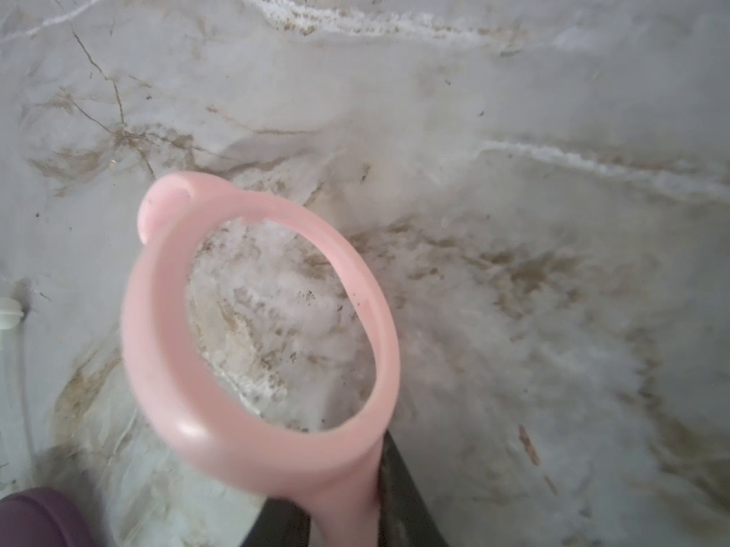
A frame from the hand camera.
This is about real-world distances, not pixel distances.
Distance (the spot at pixel (15, 21), the spot at pixel (231, 305)): 30 cm.
the spot at pixel (103, 95) camera range: 17 cm.
distance camera to the spot at pixel (15, 21): 21 cm.
Euclidean distance the spot at pixel (103, 95) to the spot at pixel (291, 26): 12 cm.
